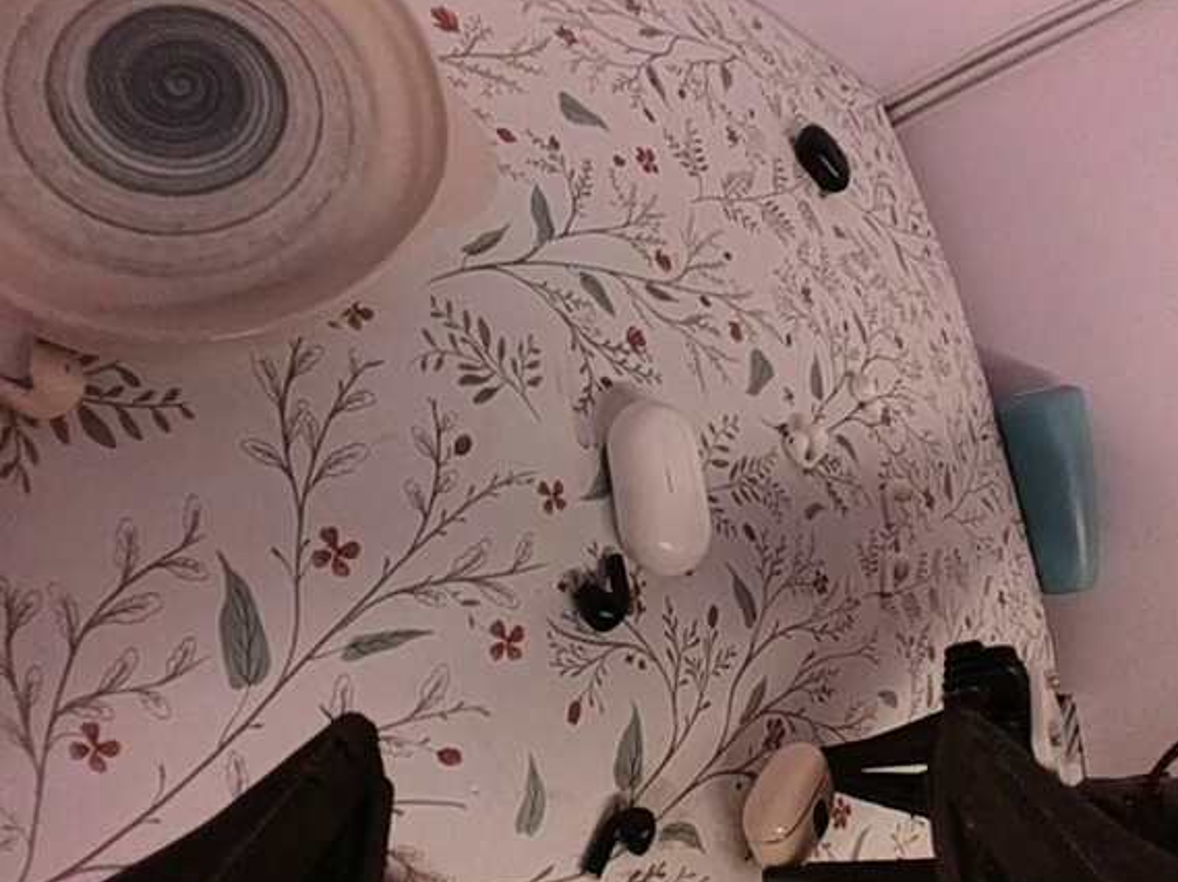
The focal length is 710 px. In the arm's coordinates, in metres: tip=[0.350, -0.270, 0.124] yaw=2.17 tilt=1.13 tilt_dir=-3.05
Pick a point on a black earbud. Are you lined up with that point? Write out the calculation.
Black earbud: at (605, 605)
Where the gripper would land, going straight down: (350, 727)
Gap right in the picture: about 0.082 m
Gap up in the picture: about 0.047 m
Picture right, in the arm's axes = (cos(yaw), sin(yaw)) = (cos(2.17), sin(2.17)) = (-0.564, 0.826)
Picture up, in the arm's axes = (-sin(yaw), cos(yaw)) = (-0.826, -0.564)
Move = gap right * picture right + gap up * picture up = 0.082 * (-0.564, 0.826) + 0.047 * (-0.826, -0.564) = (-0.085, 0.041) m
New position = tip + move = (0.350, -0.270) + (-0.085, 0.041) = (0.265, -0.229) m
Distance to move = sqrt((-0.085)^2 + 0.041^2) = 0.094 m
Lined up (within 0.02 m)? 0.094 >= 0.02, so no
